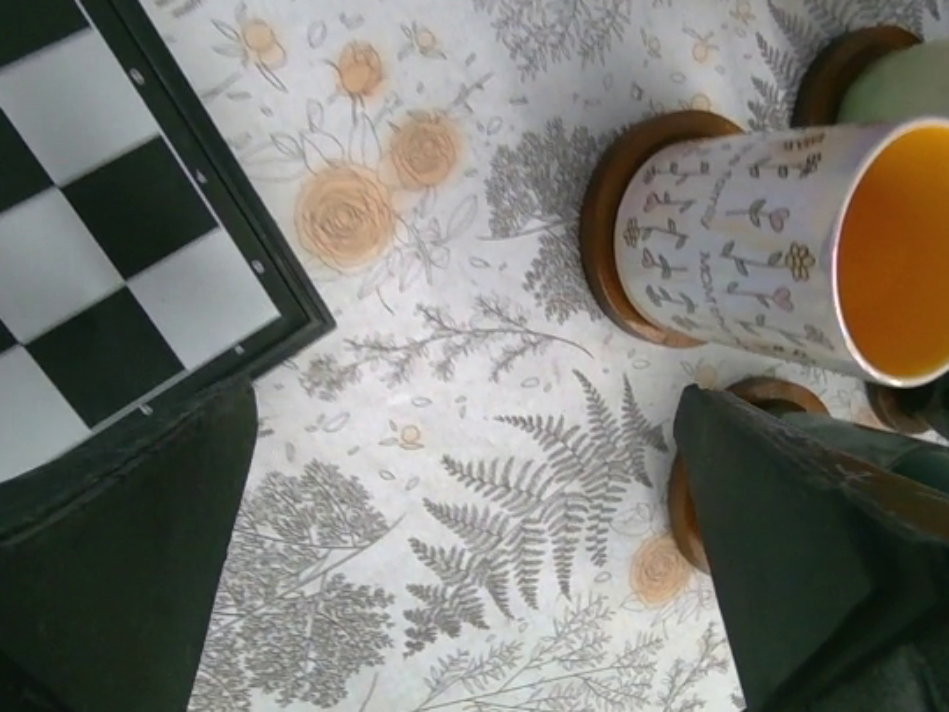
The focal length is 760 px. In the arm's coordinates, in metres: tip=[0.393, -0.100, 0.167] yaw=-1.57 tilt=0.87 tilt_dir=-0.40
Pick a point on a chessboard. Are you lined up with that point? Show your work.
Chessboard: at (13, 264)
Spot straight below the gripper: (315, 334)
Offset right in the image: about -0.093 m
Offset up in the image: about 0.025 m
Image right, in the arm's axes = (cos(yaw), sin(yaw)) = (cos(-1.57), sin(-1.57)) = (0.001, -1.000)
Image up, in the arm's axes = (-sin(yaw), cos(yaw)) = (1.000, 0.001)
Move = offset right * image right + offset up * image up = -0.093 * (0.001, -1.000) + 0.025 * (1.000, 0.001) = (0.025, 0.093) m
Goal = tip + move = (0.393, -0.100) + (0.025, 0.093) = (0.418, -0.007) m
Distance to move = sqrt(0.025^2 + 0.093^2) = 0.096 m
Lined up (within 0.02 m)? 0.096 >= 0.02, so no
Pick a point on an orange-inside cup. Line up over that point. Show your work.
Orange-inside cup: at (923, 232)
Spot straight below the gripper: (315, 334)
Offset right in the image: about 0.205 m
Offset up in the image: about 0.038 m
Image right, in the arm's axes = (cos(yaw), sin(yaw)) = (cos(-1.57), sin(-1.57)) = (0.001, -1.000)
Image up, in the arm's axes = (-sin(yaw), cos(yaw)) = (1.000, 0.001)
Move = offset right * image right + offset up * image up = 0.205 * (0.001, -1.000) + 0.038 * (1.000, 0.001) = (0.038, -0.205) m
Goal = tip + move = (0.393, -0.100) + (0.038, -0.205) = (0.431, -0.305) m
Distance to move = sqrt(0.038^2 + (-0.205)^2) = 0.208 m
Lined up before the move (within 0.02 m)? 0.208 >= 0.02, so no
